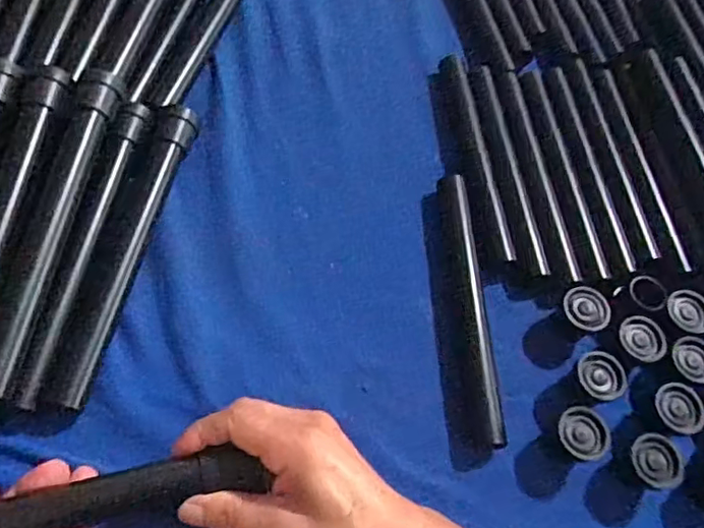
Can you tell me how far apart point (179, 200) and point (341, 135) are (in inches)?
5.93

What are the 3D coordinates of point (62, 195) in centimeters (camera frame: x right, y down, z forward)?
(-20.0, -4.7, 42.0)

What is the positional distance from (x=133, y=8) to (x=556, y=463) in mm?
489

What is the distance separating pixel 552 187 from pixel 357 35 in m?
0.240

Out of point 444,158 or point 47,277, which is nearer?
point 47,277

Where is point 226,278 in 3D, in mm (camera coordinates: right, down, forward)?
(-95, 11, 458)

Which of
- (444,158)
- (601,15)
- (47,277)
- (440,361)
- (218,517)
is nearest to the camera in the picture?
(218,517)

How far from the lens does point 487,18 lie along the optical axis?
603 mm

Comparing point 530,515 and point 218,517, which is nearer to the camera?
point 218,517

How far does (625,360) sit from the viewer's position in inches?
18.26

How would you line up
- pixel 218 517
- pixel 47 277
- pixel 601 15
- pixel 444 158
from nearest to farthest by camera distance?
pixel 218 517 < pixel 47 277 < pixel 444 158 < pixel 601 15

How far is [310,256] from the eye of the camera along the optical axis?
1.567ft

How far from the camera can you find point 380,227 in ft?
1.621

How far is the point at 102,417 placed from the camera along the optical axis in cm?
39.3

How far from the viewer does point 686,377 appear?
1.420 feet

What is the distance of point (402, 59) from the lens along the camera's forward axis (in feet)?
1.899

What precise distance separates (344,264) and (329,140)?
0.119m

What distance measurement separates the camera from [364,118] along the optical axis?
541 mm

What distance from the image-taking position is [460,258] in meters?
0.469

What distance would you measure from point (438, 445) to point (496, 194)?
0.208m

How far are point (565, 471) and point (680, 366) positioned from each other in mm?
115

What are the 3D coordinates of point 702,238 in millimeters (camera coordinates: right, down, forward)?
(282, -20, 487)
